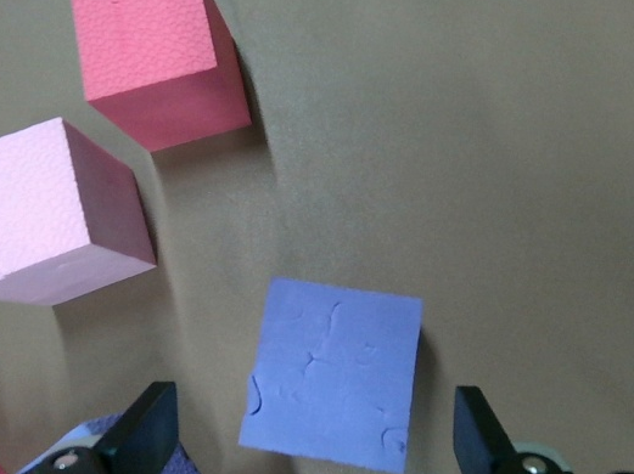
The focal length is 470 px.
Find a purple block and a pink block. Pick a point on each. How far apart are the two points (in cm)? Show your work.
Purple block: at (330, 391), depth ~ 17.1 cm
Pink block: at (48, 220), depth ~ 18.8 cm
Offset across the image ~ 13.0 cm
Depth offset = 18.8 - 17.1 = 1.7 cm
Straight-line distance = sqrt(offset across the image**2 + depth offset**2) = sqrt(13.0**2 + 1.7**2) = 13.1 cm
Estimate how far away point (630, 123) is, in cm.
24.6
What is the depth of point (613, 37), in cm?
25.8
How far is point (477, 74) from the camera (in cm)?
25.8
